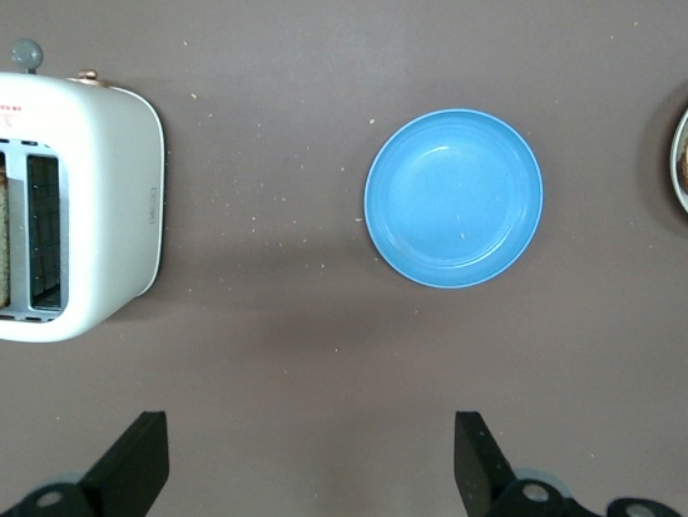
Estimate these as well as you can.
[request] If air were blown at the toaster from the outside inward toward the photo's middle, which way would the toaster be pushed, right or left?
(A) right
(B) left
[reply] A
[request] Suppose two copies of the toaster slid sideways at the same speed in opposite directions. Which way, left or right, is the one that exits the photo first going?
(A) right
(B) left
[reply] B
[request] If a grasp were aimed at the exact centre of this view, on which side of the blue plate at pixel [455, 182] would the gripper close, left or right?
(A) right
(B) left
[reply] B
